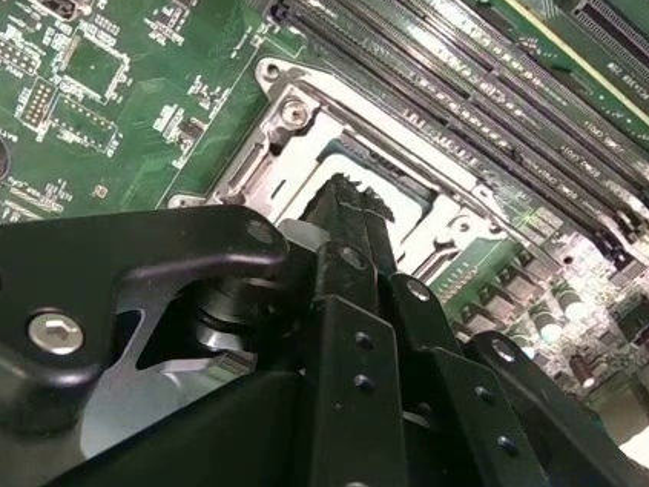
Input: depth from camera for point column 121, row 260
I need it in m.
Output: I'd say 0.085 m.
Input: How far is point column 25, row 96 from where the picture was taken? I need it in m.
Output: Roughly 0.187 m.
Input: From where this photo was taken, how far away is point column 105, row 218? I need it in m.
Output: Close to 0.091 m.
Input: Range to point column 186, row 36? I need it in m.
Output: Maybe 0.179 m.
Input: Range to point column 59, row 395? I need it in m.
Output: Somewhere near 0.065 m.
Input: Am I right that point column 166, row 294 is closer to the camera than point column 508, row 352, or not? (yes/no)
Output: Yes.
Input: how far apart point column 186, row 36 and point column 105, row 218
I need it in m.
Output: Close to 0.105 m.
